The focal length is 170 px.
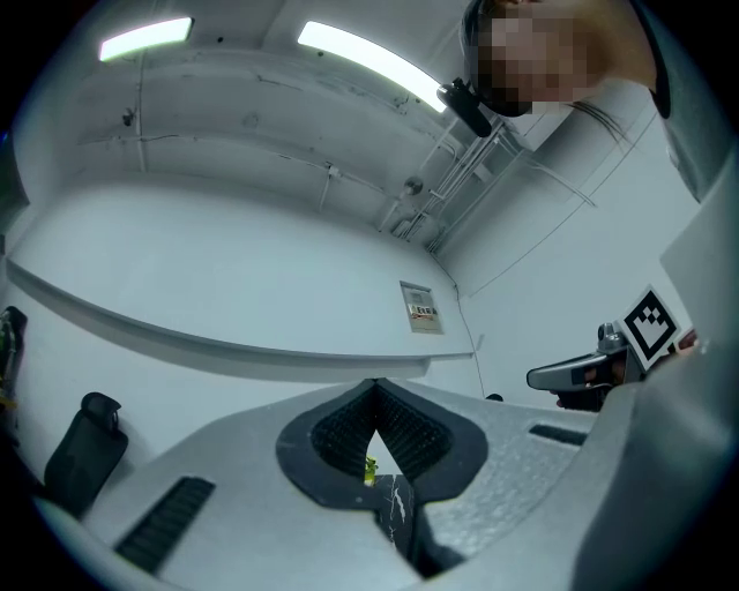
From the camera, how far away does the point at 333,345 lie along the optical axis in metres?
1.05

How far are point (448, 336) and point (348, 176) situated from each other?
1880mm

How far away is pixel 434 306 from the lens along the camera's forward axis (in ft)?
6.15

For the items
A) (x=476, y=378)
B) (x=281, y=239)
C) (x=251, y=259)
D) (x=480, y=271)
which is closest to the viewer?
(x=251, y=259)

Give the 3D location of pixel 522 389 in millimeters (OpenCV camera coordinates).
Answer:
(1401, 886, 1197)

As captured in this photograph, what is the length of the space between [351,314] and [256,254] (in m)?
0.84

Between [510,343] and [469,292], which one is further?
[469,292]

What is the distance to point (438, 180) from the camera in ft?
6.19

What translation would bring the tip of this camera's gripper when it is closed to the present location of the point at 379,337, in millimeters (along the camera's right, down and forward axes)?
(48, 264, 1142)

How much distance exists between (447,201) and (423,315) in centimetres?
151.8

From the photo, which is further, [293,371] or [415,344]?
[415,344]

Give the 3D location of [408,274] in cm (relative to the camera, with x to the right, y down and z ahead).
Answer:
(40.5, -22.6, 189.9)

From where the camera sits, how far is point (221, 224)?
110.6 centimetres

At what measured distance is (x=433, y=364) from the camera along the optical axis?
1.42 metres

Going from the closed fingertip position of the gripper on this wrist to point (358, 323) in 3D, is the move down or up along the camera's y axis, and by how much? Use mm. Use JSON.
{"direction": "down", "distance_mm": 158}

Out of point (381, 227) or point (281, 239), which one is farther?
point (381, 227)

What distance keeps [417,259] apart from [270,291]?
1.77 metres

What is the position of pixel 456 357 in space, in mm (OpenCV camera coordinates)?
(856, 634, 1599)

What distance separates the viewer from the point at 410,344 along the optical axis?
4.437 feet

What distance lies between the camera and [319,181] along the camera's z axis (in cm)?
166.6

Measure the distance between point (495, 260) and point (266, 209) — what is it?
2.53 meters

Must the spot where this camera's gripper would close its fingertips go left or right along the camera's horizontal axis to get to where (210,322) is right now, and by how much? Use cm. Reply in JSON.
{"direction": "left", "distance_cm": 89.8}

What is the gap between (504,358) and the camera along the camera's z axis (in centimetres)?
144.7

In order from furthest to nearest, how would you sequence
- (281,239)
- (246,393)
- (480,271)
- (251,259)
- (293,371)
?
(480,271)
(281,239)
(251,259)
(293,371)
(246,393)

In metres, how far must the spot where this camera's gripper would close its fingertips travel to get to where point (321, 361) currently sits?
1.14

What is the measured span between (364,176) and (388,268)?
1.17 m

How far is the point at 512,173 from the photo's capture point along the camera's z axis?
1.63m
